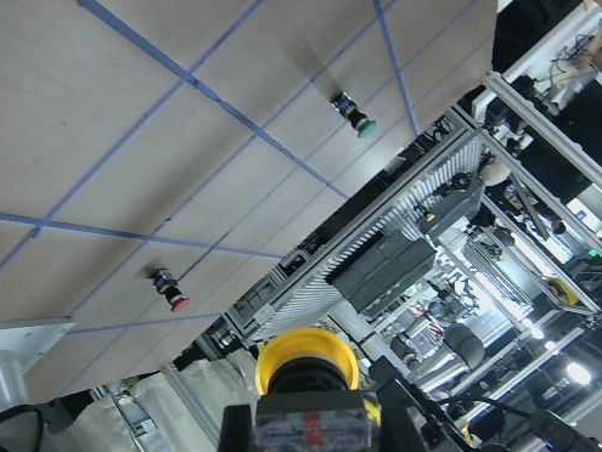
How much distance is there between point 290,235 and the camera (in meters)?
1.317

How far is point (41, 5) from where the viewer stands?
18.54 inches

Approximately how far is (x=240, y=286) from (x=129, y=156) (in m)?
0.670

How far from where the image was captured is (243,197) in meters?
1.022

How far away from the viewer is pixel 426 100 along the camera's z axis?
125.5 centimetres

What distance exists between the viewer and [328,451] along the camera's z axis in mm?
135

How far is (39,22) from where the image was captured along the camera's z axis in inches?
19.05

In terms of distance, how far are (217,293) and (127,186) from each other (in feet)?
1.823

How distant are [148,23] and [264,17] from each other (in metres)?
0.177

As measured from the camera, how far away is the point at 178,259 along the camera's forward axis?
3.389ft

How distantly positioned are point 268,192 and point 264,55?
35.5 centimetres

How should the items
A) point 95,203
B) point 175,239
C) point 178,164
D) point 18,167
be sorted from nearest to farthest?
point 18,167 < point 95,203 < point 178,164 < point 175,239

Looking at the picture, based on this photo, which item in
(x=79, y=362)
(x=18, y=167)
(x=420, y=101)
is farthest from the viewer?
(x=420, y=101)

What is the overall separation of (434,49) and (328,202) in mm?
417

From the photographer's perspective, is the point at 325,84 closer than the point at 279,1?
No

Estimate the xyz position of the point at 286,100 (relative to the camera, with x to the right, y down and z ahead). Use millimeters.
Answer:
(-23, -196, 879)

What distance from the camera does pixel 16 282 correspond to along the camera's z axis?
74.9 centimetres

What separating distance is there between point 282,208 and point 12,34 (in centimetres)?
74.3

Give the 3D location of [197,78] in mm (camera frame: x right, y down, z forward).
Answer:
(-129, -184, 696)

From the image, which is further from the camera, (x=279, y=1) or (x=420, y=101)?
(x=420, y=101)

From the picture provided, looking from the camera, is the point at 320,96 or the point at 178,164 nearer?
the point at 178,164

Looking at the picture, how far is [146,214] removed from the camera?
0.855 m

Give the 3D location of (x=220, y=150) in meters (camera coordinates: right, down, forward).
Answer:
(-0.124, -0.117, 0.865)
